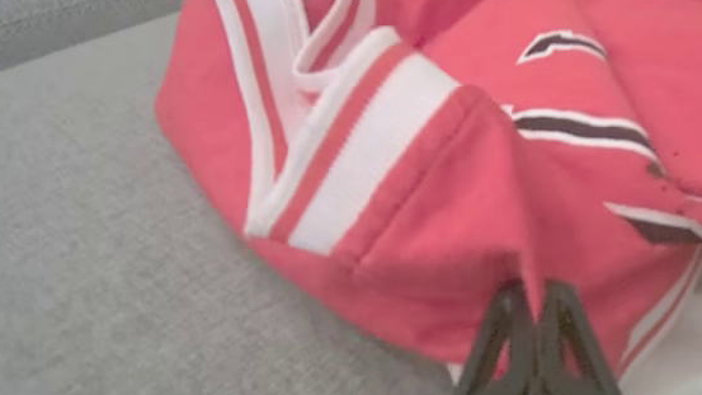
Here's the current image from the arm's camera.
distance camera point column 22, row 131
(in millimetres)
Answer: 258
At which pixel can you see a red cloth, and how far away, in millimetres?
Answer: column 432, row 192, 105 mm
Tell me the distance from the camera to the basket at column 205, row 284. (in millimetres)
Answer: not in the image
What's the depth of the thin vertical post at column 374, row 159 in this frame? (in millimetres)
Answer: not in frame
Check whether the distance from the camera to point column 187, row 349 exceeds 300 mm. (Y/N)
Answer: N
